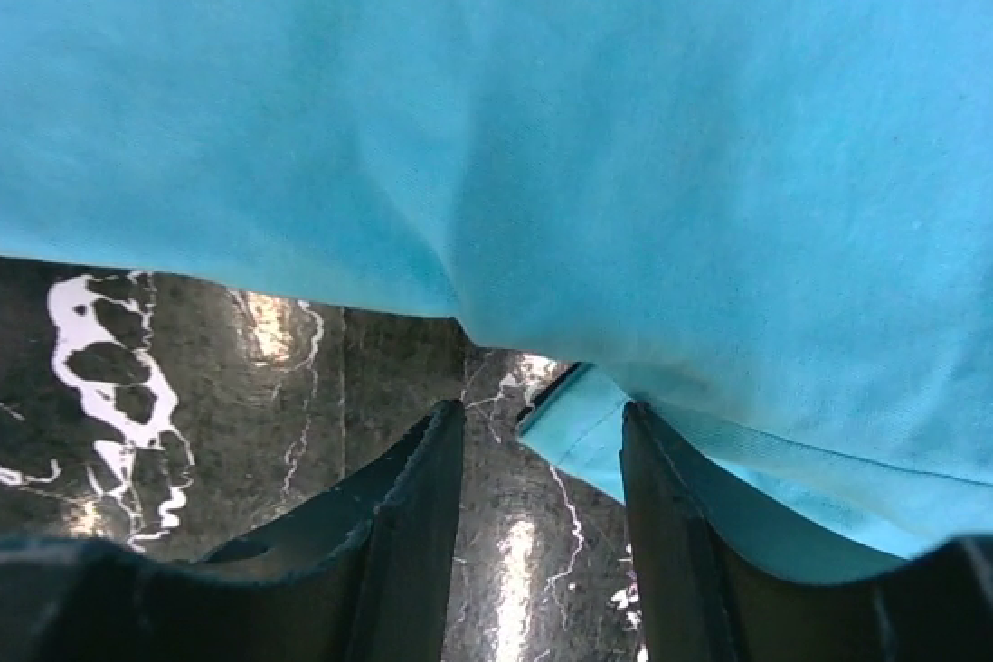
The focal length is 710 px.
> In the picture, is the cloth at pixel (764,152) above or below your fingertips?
above
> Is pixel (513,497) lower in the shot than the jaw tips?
yes
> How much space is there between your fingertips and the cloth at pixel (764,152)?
approx. 6.9 cm
